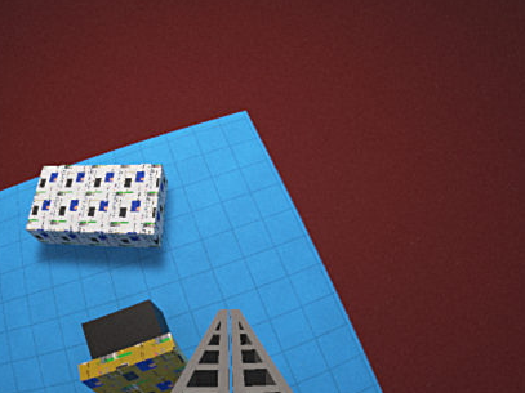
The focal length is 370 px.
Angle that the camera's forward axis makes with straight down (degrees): 29
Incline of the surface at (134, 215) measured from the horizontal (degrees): 0
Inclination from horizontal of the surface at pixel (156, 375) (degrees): 68
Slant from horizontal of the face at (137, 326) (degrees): 0
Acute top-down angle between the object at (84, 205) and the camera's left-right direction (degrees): 2
